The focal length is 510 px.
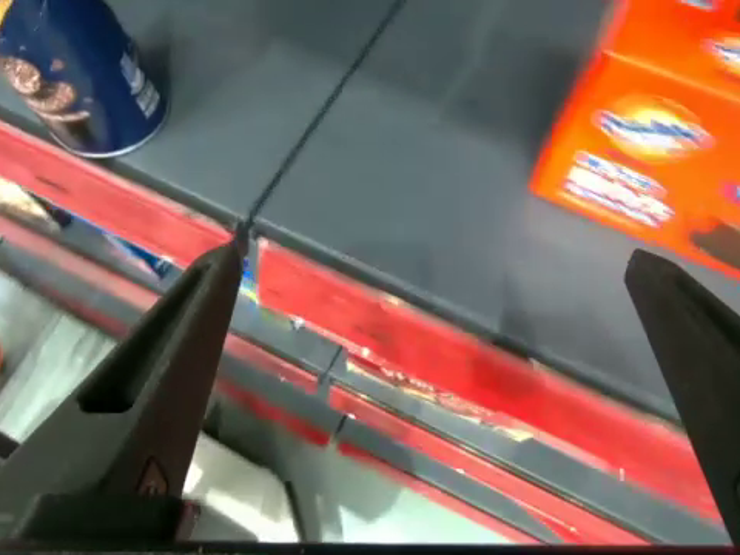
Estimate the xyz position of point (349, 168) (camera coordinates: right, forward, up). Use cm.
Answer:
(-1.1, 28.6, 6.1)

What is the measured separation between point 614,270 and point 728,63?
111 mm

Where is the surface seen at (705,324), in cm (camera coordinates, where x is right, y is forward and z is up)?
(6.3, 9.0, -0.9)

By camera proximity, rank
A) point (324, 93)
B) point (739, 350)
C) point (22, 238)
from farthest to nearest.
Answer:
point (22, 238) → point (324, 93) → point (739, 350)

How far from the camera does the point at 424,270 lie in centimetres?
26.2

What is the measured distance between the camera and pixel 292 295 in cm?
28.2

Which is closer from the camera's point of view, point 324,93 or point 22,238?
point 324,93

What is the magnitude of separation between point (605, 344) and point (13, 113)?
350 millimetres

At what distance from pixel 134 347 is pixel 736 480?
0.10 meters

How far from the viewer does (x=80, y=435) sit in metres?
0.07

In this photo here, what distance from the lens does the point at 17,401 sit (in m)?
1.19

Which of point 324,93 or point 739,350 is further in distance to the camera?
point 324,93

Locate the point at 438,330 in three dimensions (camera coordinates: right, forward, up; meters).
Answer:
(0.035, 0.256, -0.027)

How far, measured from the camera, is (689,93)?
0.18m

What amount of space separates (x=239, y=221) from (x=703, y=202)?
0.23 meters

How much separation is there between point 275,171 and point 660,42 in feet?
0.64

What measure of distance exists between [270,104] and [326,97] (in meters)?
0.03

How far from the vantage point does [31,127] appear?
0.30 meters

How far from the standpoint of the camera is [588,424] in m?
0.25

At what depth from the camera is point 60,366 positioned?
3.959 feet

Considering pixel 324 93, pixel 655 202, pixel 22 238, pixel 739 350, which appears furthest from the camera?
pixel 22 238

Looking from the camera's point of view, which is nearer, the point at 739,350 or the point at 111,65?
the point at 739,350

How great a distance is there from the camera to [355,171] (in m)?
0.28
